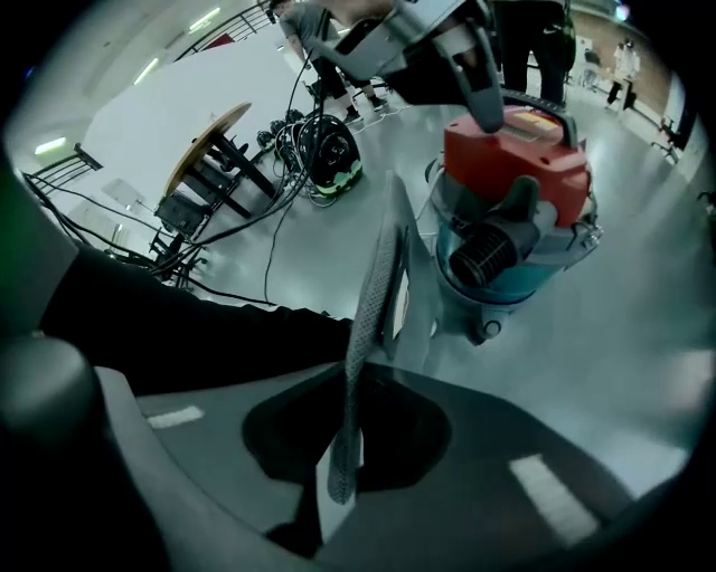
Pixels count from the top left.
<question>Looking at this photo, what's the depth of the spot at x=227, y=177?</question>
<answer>From the viewpoint of this photo, the spot at x=227, y=177 is 2019 millimetres away.</answer>
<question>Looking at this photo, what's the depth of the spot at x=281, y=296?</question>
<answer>From the viewpoint of this photo, the spot at x=281, y=296 is 741 millimetres away.</answer>
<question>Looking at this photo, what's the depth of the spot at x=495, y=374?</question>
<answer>From the viewpoint of this photo, the spot at x=495, y=374 is 378 millimetres away.</answer>
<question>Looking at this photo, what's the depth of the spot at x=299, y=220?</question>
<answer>From the viewpoint of this photo, the spot at x=299, y=220 is 900 millimetres away.</answer>
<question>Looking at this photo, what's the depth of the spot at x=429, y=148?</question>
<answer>From the viewpoint of this photo, the spot at x=429, y=148 is 766 millimetres away.</answer>
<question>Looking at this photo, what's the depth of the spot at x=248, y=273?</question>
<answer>From the viewpoint of this photo, the spot at x=248, y=273 is 916 millimetres away.</answer>
